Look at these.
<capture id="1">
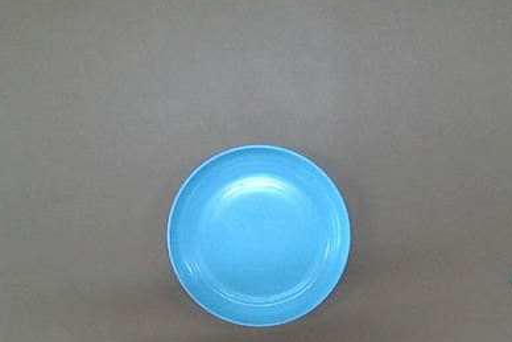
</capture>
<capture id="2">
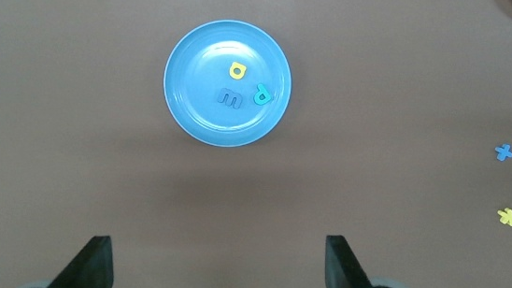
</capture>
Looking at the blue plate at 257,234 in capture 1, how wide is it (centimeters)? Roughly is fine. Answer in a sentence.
It measures about 20 cm.
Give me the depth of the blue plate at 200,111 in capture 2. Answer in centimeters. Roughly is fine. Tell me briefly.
Roughly 58 cm from the viewpoint.
